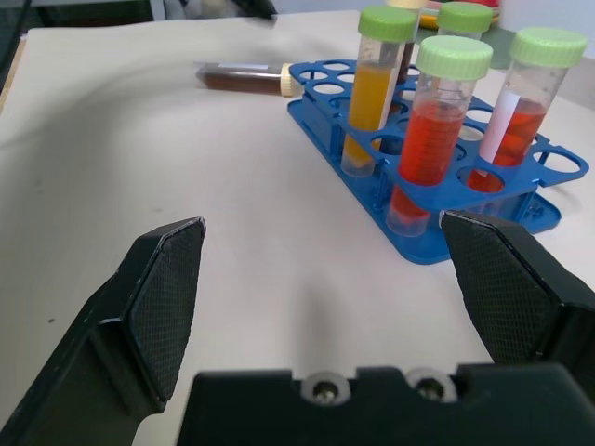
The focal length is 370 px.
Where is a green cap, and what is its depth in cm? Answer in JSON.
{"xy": [544, 46], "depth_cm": 17.8}
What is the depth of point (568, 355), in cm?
6.2
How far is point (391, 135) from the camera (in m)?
0.25
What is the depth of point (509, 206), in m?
0.23
